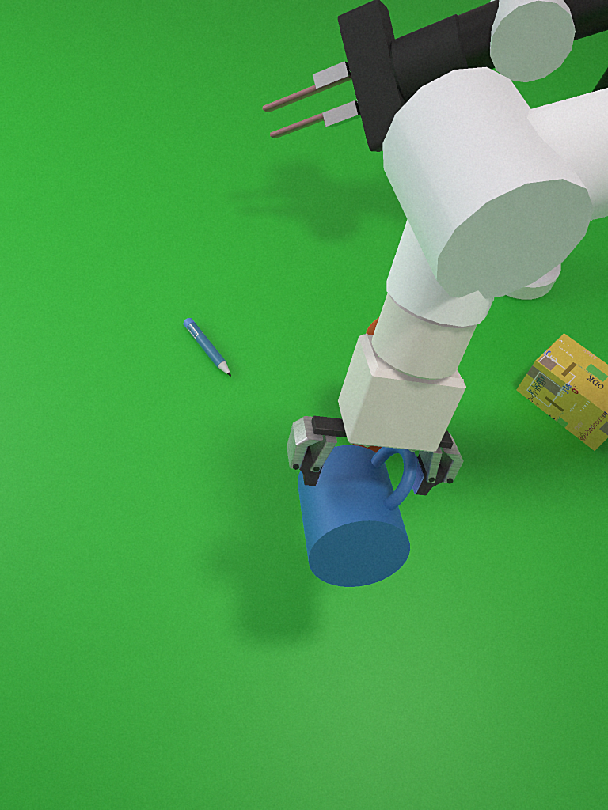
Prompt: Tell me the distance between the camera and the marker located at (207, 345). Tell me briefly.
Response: 847 mm.

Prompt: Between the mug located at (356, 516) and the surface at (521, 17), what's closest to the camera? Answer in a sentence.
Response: The mug located at (356, 516) is nearer.

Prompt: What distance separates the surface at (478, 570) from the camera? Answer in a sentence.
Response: It's 723 mm away.

